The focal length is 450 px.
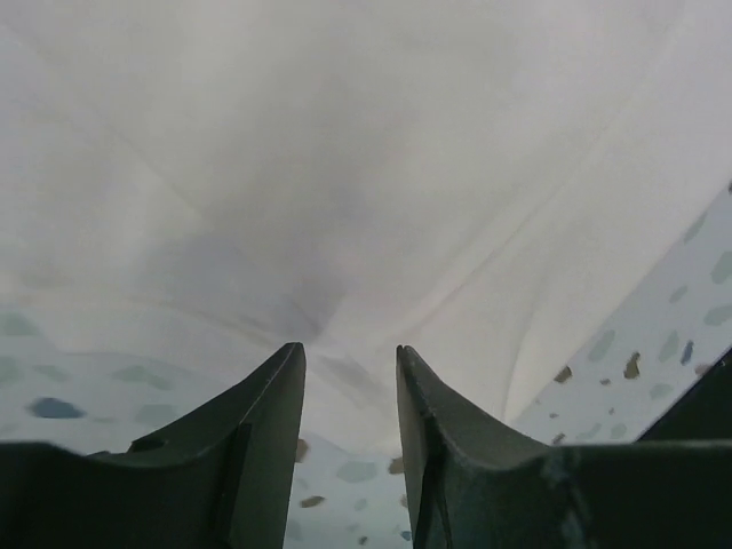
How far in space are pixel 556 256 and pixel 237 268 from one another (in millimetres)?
144

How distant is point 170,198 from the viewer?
16.8 centimetres

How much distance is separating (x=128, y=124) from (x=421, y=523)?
154mm

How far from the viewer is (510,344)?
22.7cm

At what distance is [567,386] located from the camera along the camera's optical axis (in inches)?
9.74

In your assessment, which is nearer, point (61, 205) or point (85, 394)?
point (61, 205)

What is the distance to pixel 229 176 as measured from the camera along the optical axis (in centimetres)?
16.8

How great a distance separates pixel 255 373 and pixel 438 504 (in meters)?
0.063

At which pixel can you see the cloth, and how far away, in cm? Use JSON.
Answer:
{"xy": [366, 172], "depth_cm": 17.6}

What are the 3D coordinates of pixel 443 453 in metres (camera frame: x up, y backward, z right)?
(-0.026, -0.067, 0.010)

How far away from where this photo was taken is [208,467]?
6.0 centimetres

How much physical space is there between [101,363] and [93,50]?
0.125 metres

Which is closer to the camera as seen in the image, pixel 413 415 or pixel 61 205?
pixel 413 415

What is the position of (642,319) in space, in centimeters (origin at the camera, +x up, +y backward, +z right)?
(-2.2, -23.5, 14.3)

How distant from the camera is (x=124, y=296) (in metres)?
0.181

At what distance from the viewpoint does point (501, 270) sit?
0.206 metres

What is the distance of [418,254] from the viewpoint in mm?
196

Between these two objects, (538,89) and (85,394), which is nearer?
(538,89)
